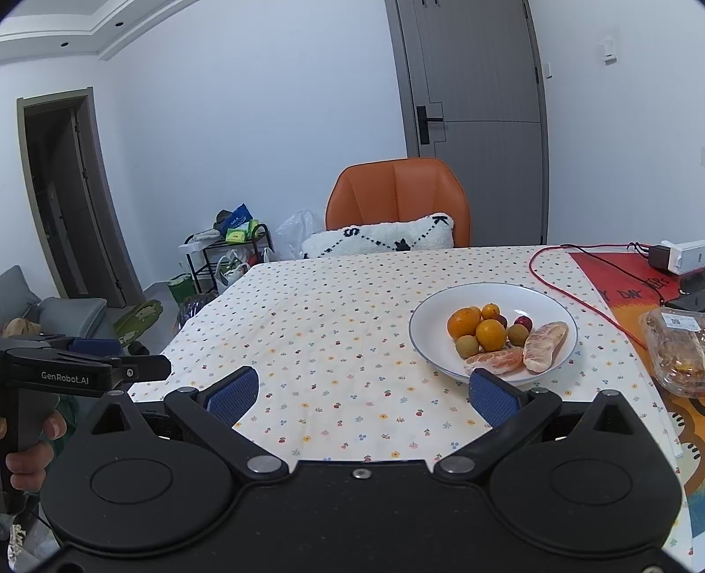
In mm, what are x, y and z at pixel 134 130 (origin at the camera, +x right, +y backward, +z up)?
(-1857, -1971, 1308)

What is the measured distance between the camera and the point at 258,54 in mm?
1645

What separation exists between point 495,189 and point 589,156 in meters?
0.732

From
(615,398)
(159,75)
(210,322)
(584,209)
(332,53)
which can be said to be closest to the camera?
(615,398)

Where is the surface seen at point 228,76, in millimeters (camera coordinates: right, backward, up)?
(-897, -1732, 1443)

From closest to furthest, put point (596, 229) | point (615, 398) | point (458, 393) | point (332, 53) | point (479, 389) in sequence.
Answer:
1. point (615, 398)
2. point (479, 389)
3. point (458, 393)
4. point (596, 229)
5. point (332, 53)

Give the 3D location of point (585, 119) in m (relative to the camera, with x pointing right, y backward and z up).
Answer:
(1.023, -1.091, 0.782)

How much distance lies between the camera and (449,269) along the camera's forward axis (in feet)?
1.973

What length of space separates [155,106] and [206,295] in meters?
1.565

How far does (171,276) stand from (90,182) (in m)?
1.185

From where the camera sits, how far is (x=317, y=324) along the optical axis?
0.497m

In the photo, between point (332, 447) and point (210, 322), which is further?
point (210, 322)

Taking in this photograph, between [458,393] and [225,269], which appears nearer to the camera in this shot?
[458,393]

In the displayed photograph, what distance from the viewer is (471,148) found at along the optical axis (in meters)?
1.756

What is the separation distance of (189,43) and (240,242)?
5.204ft

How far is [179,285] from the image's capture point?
7.104 ft

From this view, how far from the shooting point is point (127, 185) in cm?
221.6

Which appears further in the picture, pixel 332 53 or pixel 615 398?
pixel 332 53

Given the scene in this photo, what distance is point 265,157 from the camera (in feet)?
6.514

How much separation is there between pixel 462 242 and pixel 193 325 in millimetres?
818

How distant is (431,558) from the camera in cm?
3.5

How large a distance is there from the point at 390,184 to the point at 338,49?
3.986 ft

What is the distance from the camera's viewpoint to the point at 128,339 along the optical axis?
1.948 metres
